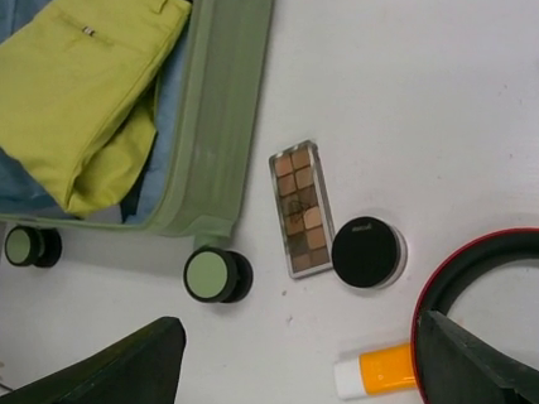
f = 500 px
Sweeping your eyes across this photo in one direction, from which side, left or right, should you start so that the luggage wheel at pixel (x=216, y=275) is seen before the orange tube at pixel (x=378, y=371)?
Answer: left
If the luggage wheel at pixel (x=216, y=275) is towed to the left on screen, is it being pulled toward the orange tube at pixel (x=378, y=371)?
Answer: no
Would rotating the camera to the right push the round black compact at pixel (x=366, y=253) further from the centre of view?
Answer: no
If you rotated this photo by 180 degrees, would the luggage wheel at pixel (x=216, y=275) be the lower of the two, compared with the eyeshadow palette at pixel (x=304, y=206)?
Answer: no
